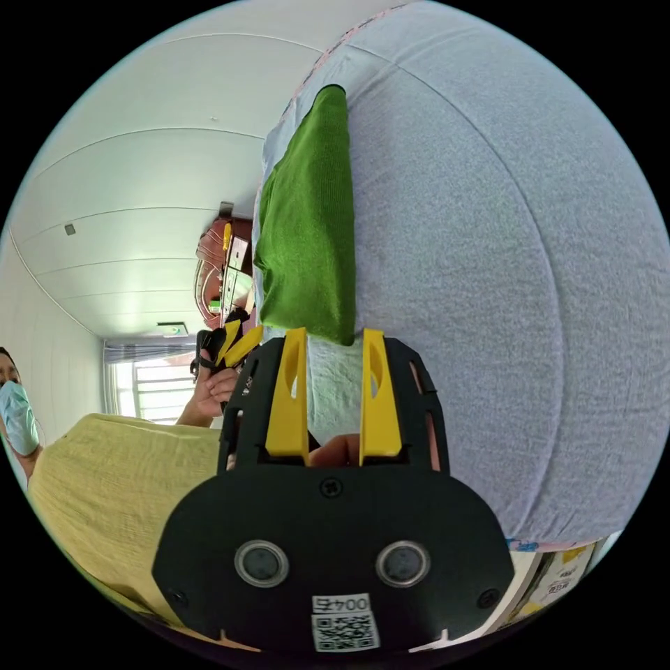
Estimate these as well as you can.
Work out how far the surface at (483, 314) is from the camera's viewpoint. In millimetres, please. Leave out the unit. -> 78
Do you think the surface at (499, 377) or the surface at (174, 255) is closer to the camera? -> surface at (499, 377)
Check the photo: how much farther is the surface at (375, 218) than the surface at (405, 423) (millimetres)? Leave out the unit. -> 71
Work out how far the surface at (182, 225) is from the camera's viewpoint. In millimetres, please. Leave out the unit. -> 1087
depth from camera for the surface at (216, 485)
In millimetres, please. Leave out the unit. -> 42
